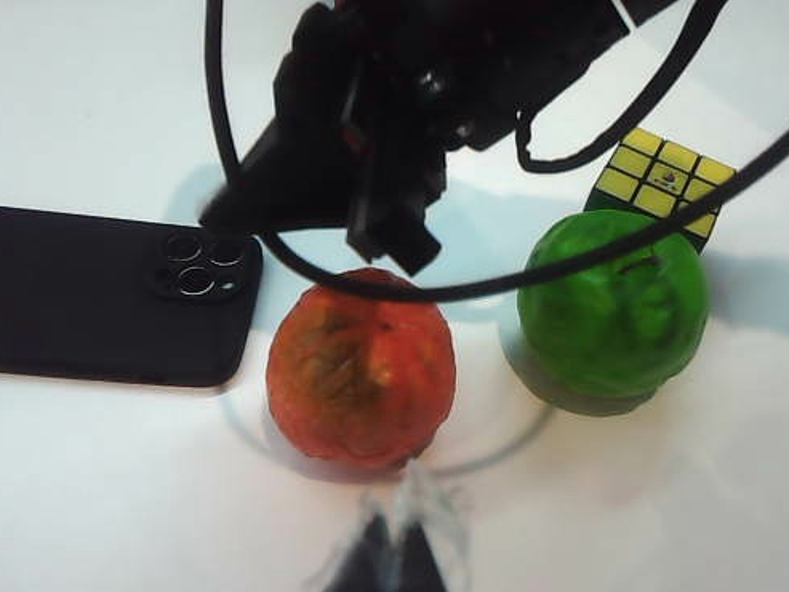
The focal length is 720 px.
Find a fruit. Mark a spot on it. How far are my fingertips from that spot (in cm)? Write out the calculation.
Where the fingertips would meet: at (392, 549), depth ~ 9.5 cm
Fruit: at (362, 372), depth ~ 25.0 cm
Ahead = object depth - fingertip depth = 25.0 - 9.5 = 15.5 cm
Right of the fingertips ~ -2.5 cm
Down from the fingertips ~ 0.1 cm
Total distance = sqrt(ahead**2 + right**2 + down**2) = sqrt(15.5**2 + (-2.5)**2 + 0.1**2) = 15.7 cm
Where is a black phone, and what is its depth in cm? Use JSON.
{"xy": [45, 295], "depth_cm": 31.0}
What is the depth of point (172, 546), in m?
0.265
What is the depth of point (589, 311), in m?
0.281
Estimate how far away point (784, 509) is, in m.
0.311
